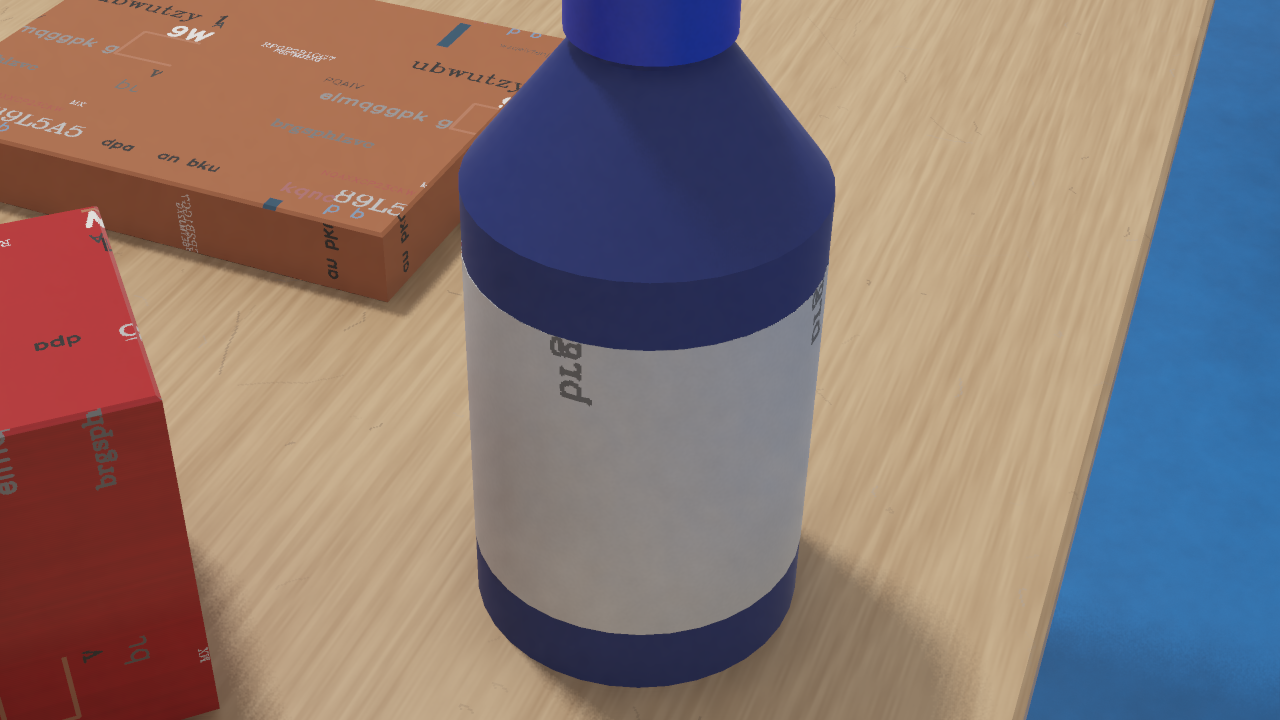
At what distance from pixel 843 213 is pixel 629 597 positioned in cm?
18.7

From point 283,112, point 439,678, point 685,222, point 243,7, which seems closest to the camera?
point 685,222

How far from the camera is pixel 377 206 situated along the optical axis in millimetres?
442

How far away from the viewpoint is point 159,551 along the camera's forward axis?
12.08 inches

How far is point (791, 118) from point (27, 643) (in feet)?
0.537

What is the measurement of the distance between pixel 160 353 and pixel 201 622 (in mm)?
122

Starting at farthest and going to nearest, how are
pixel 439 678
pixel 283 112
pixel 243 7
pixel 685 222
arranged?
pixel 243 7 > pixel 283 112 > pixel 439 678 > pixel 685 222

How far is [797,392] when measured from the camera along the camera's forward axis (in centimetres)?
31.7

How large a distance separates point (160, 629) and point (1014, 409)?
0.206 m

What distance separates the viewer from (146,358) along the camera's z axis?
29.8cm

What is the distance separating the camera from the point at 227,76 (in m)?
0.495

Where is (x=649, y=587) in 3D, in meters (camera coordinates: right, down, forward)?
(0.002, 0.043, 0.326)

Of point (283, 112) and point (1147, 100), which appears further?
point (1147, 100)

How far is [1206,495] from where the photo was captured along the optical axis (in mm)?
1333

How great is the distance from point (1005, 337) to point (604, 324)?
178 millimetres

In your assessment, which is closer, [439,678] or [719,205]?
[719,205]

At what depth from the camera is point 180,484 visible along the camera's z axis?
15.26 inches

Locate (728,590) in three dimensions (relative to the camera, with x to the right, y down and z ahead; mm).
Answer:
(17, 44, 333)

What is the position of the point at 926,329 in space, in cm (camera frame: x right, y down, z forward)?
(7.3, -0.8, 44.0)

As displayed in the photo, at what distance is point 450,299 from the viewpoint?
446mm

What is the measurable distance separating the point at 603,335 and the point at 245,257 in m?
0.191

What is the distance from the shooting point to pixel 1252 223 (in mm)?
1645

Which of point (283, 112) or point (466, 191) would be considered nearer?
point (466, 191)
